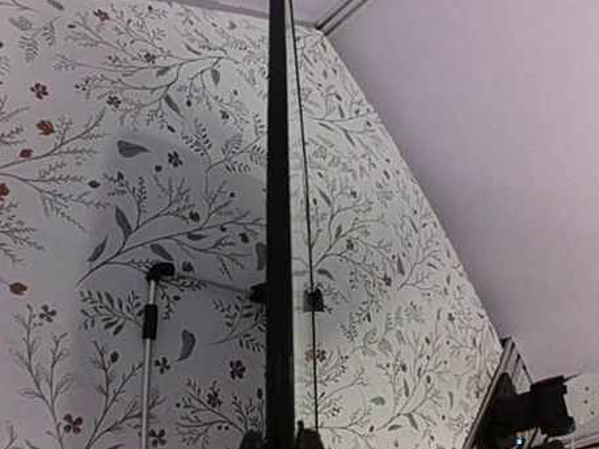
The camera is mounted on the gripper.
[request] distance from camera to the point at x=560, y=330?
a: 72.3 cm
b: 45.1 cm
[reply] a
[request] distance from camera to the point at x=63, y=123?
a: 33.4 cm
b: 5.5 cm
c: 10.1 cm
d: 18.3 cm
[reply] a
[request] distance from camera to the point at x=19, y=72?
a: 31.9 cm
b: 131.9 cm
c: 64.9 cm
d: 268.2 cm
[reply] a
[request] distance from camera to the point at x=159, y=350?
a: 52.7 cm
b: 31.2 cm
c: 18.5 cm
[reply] b
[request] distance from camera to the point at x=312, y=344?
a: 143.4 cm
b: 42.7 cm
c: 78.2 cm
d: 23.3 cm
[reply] b
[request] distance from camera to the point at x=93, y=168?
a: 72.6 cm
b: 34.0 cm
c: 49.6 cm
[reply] b
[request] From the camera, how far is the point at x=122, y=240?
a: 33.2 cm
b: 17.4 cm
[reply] a
